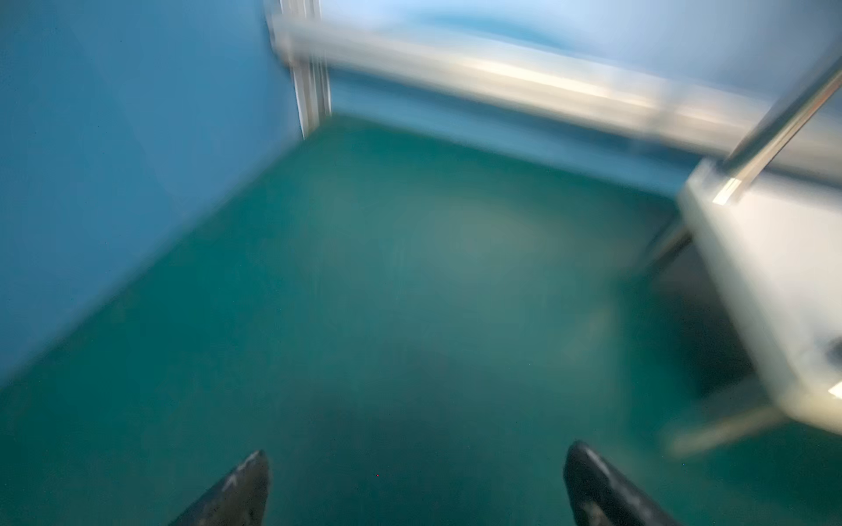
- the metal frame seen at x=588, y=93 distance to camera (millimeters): 291
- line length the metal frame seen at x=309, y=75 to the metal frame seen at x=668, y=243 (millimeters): 427
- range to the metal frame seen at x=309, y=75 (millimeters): 362
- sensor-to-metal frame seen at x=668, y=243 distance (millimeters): 269
